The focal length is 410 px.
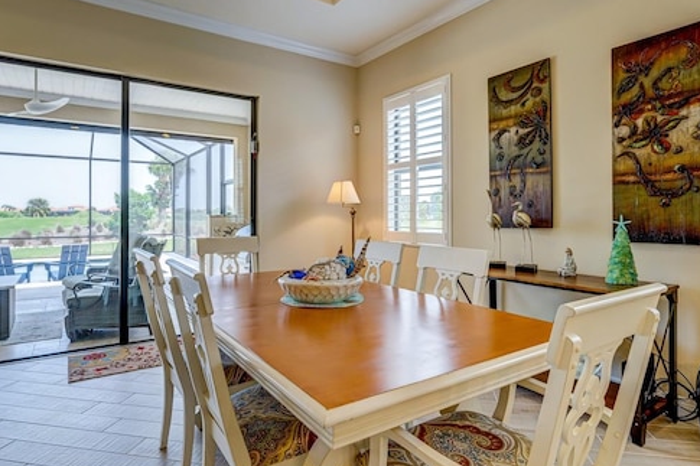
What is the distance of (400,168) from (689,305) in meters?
2.49

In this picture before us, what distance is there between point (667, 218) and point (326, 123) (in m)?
3.14

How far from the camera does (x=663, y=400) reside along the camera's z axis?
2248 mm

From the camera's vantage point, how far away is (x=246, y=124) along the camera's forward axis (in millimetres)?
4047

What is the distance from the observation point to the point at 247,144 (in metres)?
4.05

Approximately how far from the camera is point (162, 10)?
132 inches

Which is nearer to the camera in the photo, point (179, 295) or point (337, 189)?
point (179, 295)

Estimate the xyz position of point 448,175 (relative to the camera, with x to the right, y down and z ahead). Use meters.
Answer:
(0.85, -0.51, 3.58)

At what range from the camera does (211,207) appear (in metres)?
3.98

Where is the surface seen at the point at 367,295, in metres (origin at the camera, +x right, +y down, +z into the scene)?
(0.08, 0.30, 2.03)

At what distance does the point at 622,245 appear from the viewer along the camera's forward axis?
87.8 inches

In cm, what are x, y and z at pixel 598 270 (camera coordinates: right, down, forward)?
(156, 23, 261)

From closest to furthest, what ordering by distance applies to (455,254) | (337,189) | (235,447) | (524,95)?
(235,447) < (455,254) < (524,95) < (337,189)

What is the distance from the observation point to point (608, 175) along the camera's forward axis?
2.53m

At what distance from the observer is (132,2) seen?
3228mm

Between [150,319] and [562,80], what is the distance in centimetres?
286

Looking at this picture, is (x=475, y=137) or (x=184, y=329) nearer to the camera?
(x=184, y=329)

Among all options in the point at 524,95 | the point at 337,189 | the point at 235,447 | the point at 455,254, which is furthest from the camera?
the point at 337,189

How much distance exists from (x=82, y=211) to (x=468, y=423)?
135 inches

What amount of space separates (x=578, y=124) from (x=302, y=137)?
2.57 metres

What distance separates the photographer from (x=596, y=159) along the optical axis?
2.59 meters

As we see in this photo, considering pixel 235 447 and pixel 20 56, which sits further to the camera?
pixel 20 56

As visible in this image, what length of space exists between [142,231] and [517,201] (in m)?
3.13
